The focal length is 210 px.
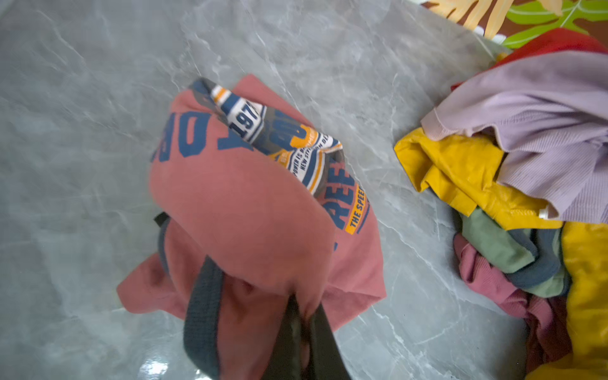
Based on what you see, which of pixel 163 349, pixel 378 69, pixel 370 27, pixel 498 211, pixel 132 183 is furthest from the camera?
pixel 370 27

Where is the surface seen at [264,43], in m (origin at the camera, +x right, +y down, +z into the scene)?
(-0.054, -0.188, 0.298)

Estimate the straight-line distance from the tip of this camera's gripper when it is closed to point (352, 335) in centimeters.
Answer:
16.7

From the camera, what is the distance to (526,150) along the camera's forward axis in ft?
0.774

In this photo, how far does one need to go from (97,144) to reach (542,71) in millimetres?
462

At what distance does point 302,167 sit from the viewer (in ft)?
0.599

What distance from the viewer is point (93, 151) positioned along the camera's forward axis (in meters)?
0.216

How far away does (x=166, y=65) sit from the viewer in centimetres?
25.8

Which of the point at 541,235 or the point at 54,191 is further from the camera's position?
the point at 541,235

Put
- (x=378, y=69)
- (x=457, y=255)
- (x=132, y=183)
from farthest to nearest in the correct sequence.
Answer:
(x=378, y=69)
(x=457, y=255)
(x=132, y=183)

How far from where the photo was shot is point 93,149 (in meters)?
0.216

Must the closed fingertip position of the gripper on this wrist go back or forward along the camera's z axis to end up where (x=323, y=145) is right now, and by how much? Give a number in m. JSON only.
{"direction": "forward", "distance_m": 0.106}

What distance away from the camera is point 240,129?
170 mm

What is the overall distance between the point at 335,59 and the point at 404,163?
176 millimetres

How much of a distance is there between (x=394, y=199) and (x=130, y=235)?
0.964ft

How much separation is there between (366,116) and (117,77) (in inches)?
12.12

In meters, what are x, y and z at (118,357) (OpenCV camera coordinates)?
(-0.155, 0.133, 0.178)

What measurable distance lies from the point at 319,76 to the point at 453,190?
0.740 feet

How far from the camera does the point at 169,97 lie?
0.248m

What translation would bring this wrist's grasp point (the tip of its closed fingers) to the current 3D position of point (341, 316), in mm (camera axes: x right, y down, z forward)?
(37, 64, 108)

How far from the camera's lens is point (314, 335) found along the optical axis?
7.0cm

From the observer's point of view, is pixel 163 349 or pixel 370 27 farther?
pixel 370 27

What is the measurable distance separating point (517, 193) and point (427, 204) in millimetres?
95

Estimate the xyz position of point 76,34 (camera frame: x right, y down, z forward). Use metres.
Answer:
(-0.260, -0.164, 0.244)

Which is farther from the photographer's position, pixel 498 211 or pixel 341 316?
pixel 498 211

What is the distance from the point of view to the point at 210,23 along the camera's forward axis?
0.943ft

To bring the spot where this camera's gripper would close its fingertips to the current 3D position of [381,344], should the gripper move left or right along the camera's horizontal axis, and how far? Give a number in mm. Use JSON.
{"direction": "right", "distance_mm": 84}
